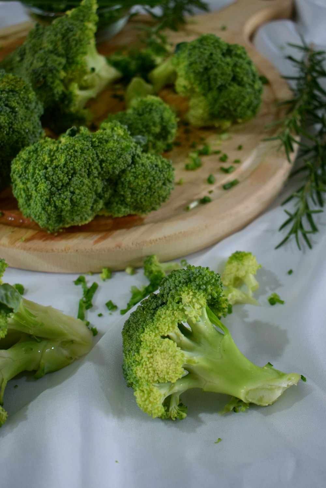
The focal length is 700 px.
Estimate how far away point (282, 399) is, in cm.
32.4
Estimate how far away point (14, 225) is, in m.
0.397
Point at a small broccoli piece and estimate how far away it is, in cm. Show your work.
Position in the image: (189, 349)
Opposite edges: (137, 309), (267, 404)
Size in pixels = sqrt((267 - 137)^2 + (404 - 309)^2) = 161 px
Real size: about 7.2 cm
Distance = focal length * real size / size in pixels = 700 * 7.2 / 161 = 31.3 cm
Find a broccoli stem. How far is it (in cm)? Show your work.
Position in the image: (226, 366)
Opposite edges: (176, 340), (280, 395)
Size in pixels = sqrt((280 - 176)^2 + (395 - 340)^2) = 118 px
Real size: about 5.3 cm
Distance = focal length * real size / size in pixels = 700 * 5.3 / 118 = 31.4 cm
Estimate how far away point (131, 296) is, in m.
0.379
